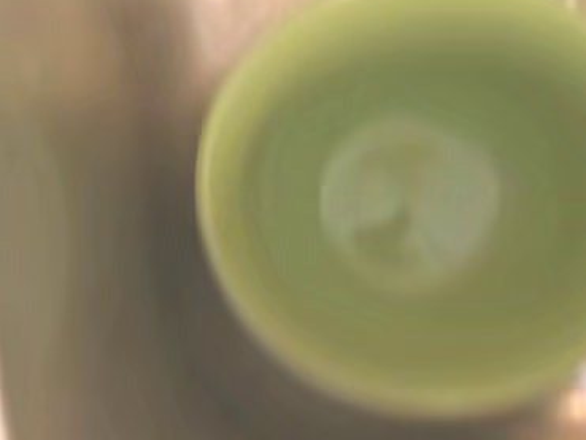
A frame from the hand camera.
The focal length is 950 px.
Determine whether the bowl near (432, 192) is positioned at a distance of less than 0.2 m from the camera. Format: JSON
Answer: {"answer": false}
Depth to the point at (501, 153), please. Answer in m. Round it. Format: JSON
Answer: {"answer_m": 0.38}
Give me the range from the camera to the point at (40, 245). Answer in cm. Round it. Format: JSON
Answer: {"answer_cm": 25}
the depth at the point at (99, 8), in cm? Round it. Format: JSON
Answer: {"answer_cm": 36}
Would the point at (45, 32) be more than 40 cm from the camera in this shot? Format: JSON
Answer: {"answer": false}
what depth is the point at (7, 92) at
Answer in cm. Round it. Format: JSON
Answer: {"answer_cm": 25}
